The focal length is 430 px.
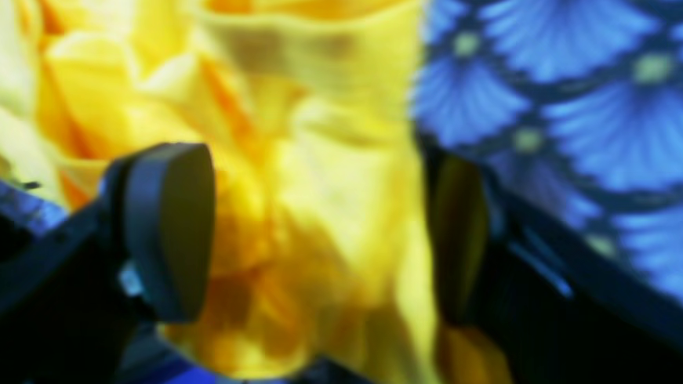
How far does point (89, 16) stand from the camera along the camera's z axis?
0.147 meters

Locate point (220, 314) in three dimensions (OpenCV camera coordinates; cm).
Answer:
(-3.3, 3.3, 11.4)

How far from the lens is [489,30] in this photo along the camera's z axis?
0.355ft

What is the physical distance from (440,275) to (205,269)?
0.053 m

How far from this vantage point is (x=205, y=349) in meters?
0.112

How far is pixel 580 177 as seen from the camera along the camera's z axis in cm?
10.3

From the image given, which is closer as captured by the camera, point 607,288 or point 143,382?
point 607,288

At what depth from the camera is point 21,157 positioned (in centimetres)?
21.2

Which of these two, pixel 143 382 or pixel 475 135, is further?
pixel 143 382

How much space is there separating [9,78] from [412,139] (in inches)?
7.00

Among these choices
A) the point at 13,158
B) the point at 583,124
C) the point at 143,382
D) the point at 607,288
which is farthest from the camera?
the point at 143,382

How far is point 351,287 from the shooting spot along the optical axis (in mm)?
101

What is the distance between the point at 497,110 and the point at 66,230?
0.326 ft

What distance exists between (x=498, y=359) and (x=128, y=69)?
13.7 cm

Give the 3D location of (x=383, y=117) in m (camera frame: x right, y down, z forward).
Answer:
(0.010, -0.019, 0.111)

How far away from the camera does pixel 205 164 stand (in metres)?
0.098

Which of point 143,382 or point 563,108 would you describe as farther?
point 143,382

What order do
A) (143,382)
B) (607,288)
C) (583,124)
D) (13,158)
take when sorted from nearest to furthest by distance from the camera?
(607,288) → (583,124) → (13,158) → (143,382)

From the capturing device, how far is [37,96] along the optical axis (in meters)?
0.140

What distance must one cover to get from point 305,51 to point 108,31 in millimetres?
76

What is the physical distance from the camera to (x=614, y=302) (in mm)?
63

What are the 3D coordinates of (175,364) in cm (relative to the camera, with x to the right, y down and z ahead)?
(-16.2, 16.7, 40.4)

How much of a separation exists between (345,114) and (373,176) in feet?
0.065
